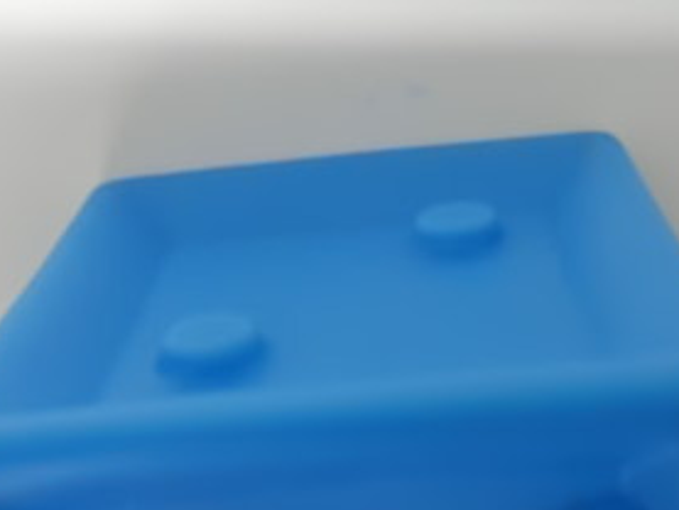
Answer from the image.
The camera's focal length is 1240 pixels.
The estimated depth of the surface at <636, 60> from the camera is 5 inches.
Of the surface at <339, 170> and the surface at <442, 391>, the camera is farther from the surface at <339, 170>.
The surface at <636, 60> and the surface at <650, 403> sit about 2 inches from each other.
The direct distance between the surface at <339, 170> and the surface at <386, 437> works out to 2 inches.
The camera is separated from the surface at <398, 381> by 3 inches.
